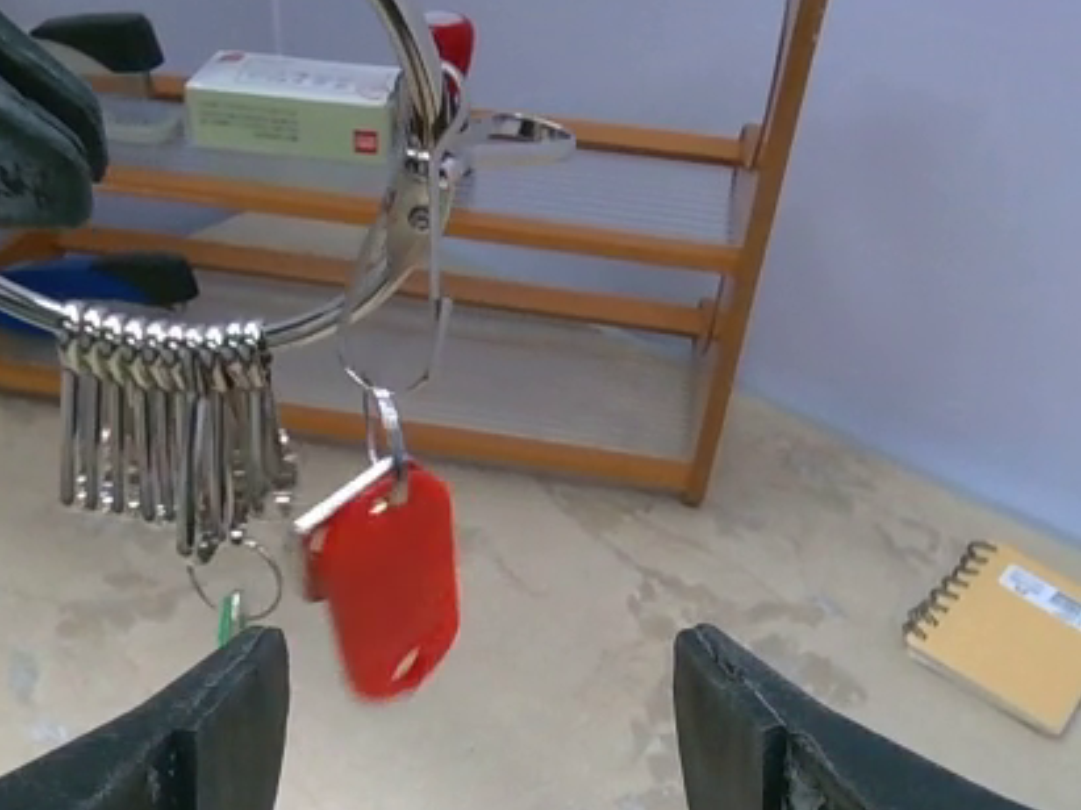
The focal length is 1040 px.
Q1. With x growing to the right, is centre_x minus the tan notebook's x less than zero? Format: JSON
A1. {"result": "yes"}

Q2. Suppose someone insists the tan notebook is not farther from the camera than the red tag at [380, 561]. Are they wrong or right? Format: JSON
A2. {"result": "wrong"}

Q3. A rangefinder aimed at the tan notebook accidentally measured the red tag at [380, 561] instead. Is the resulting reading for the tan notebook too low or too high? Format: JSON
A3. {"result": "too low"}

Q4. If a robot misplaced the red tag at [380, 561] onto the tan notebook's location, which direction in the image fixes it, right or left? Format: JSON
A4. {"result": "left"}

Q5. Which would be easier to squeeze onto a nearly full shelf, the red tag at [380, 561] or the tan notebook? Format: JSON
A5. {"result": "the red tag"}

